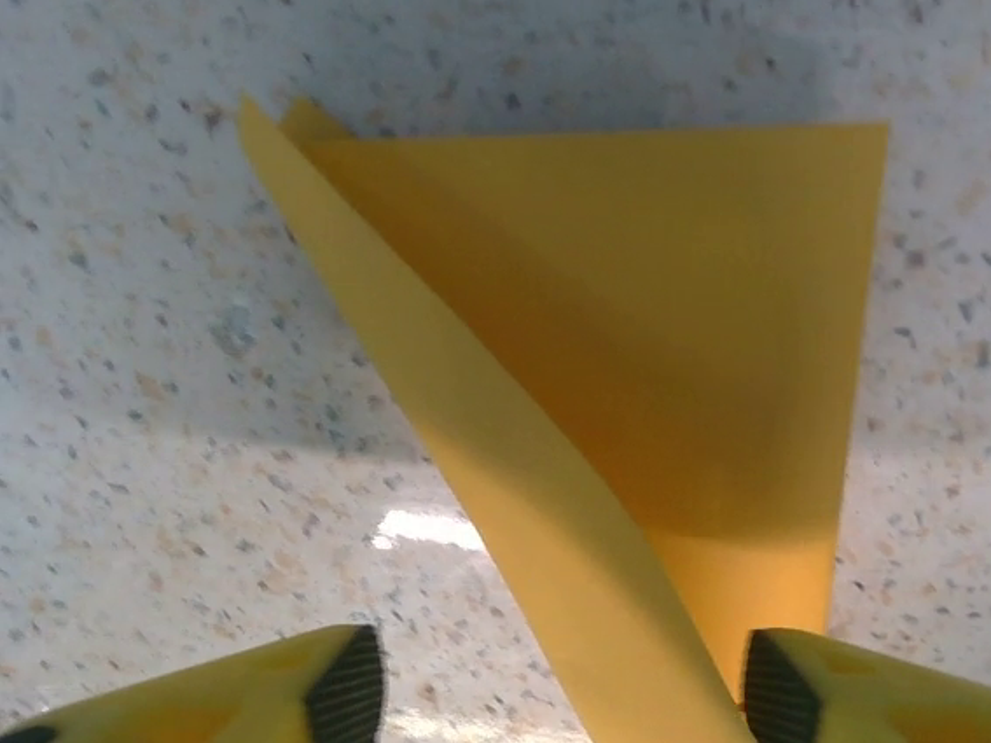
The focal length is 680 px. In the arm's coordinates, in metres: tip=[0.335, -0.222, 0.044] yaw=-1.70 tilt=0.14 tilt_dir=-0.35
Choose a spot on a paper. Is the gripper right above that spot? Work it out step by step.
Paper: pixel (609, 322)
Where the gripper would land: (559, 593)
Offset right in the picture ≈ 0.009 m
Offset up in the picture ≈ 0.040 m
Picture right, in the arm's axes = (cos(yaw), sin(yaw)) = (cos(-1.70), sin(-1.70)) = (-0.129, -0.992)
Picture up, in the arm's axes = (-sin(yaw), cos(yaw)) = (0.992, -0.129)
Move = offset right × picture right + offset up × picture up = 0.009 × (-0.129, -0.992) + 0.040 × (0.992, -0.129) = (0.039, -0.014) m
New position = tip + move = (0.335, -0.222) + (0.039, -0.014) = (0.374, -0.236) m
Distance to move = √(0.039² + (-0.014)²) = 0.041 m
Lined up (within 0.02 m)? 0.041 ≥ 0.02, so no
